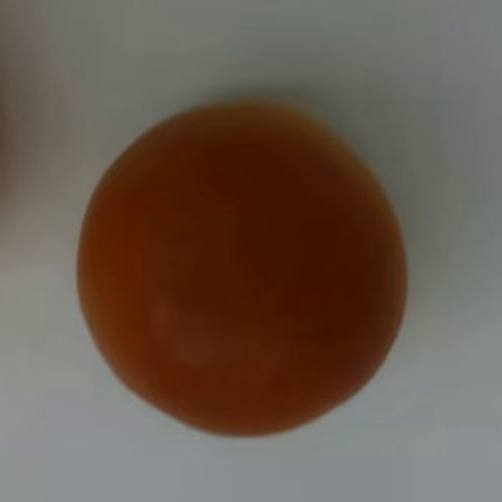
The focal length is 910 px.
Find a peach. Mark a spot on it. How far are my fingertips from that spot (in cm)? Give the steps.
Where the fingertips would meet: pixel (273, 479), depth ≈ 12.0 cm
Peach: pixel (244, 266), depth ≈ 16.3 cm
Ahead = object depth - fingertip depth = 16.3 - 12.0 = 4.3 cm
Right of the fingertips ≈ -0.3 cm
Down from the fingertips ≈ -2.7 cm
Distance = √(ahead² + right² + down²) = √(4.3² + (-0.3)² + (-2.7)²) = 5.1 cm
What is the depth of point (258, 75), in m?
0.20
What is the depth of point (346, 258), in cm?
16.8
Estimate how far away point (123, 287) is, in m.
0.17
